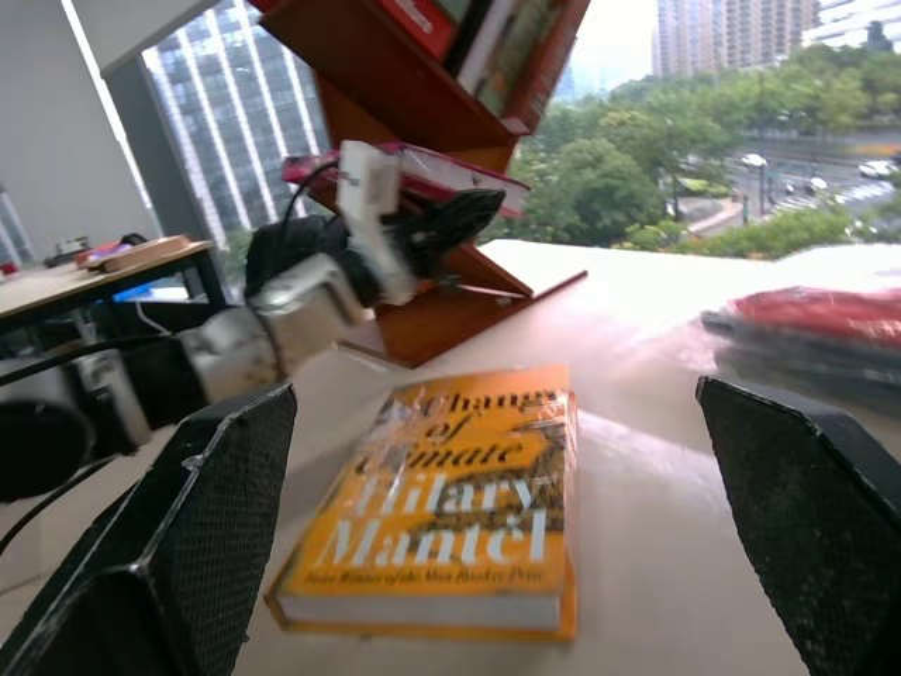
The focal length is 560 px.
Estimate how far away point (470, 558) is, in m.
0.241
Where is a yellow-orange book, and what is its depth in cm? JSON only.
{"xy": [442, 531], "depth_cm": 26.0}
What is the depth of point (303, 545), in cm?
27.5
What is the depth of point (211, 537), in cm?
6.8
